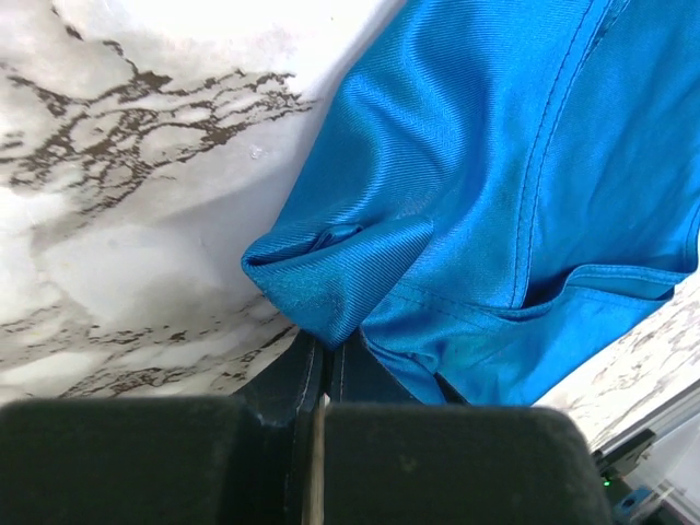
Operator: Which one is more in the foreground, point (x=678, y=288) or point (x=593, y=286)?
Robot: Point (x=593, y=286).
Operator: How much distance separates the camera from point (x=654, y=421)?
Robot: Approximately 48.4 cm.
Operator: From this vantage point, how far off is point (x=321, y=202)?
Robot: 12.4 cm from the camera.
Operator: Where along the depth axis is point (x=579, y=187), counting from the camera?
Robot: Roughly 18.3 cm from the viewpoint.
Operator: Estimate the camera's range to point (x=527, y=284).
Robot: It's roughly 18.9 cm from the lens.
Operator: how far away is point (x=107, y=33) from the camera in this shot
Robot: I'd say 8.5 cm.
